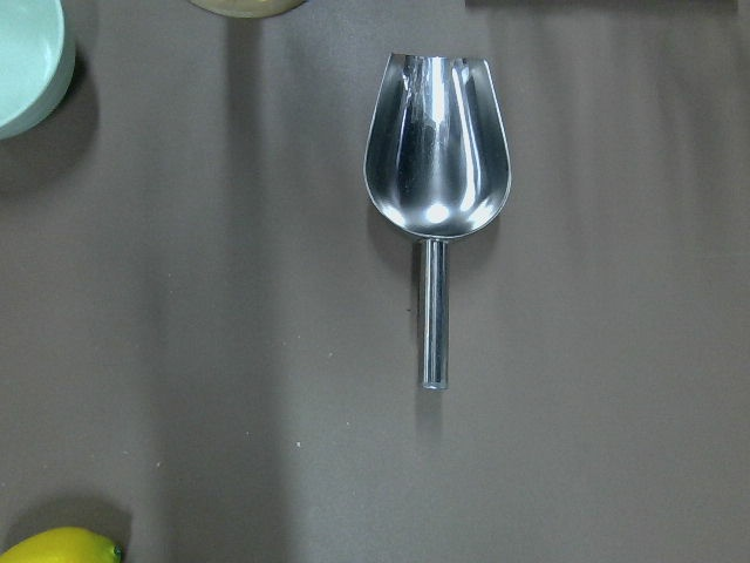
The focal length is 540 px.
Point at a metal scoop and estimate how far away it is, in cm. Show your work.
Location: (436, 164)
Endpoints: (437, 56), (437, 389)
Size in pixels = 389 − 56 = 333 px
True size ≈ 23.1 cm
Distance from the camera = focal length × true size ÷ size in pixels = 540 × 23.1 ÷ 333 = 37.5 cm
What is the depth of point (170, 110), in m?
0.388
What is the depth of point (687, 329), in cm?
39.3
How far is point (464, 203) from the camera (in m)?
0.357
